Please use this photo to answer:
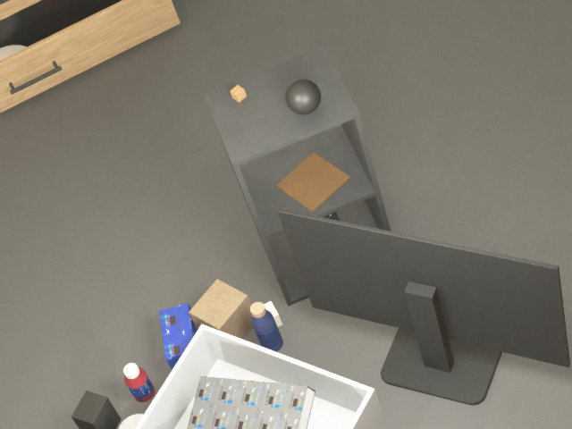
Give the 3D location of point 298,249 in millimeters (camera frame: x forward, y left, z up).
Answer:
(2713, -23, -68)

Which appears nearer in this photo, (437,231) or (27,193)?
(437,231)

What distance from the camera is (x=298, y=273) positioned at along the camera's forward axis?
3046 mm

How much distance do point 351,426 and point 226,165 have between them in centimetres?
84.5

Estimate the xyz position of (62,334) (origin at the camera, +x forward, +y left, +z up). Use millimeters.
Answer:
(3098, 489, -262)

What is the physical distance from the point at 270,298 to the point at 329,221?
0.49 m

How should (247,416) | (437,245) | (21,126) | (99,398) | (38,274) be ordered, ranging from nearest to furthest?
(437,245) → (247,416) → (99,398) → (38,274) → (21,126)

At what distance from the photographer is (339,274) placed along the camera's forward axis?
8.956 ft

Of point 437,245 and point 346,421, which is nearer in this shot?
point 437,245

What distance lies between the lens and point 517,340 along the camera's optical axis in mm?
2668

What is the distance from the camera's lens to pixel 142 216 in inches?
127.96

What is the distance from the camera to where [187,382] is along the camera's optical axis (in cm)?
288.0

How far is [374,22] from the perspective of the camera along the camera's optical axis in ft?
11.36

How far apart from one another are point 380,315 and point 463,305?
0.705ft

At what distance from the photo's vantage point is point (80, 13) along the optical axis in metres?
3.69

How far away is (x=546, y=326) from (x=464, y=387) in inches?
10.91

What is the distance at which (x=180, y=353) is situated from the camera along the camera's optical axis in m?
2.91
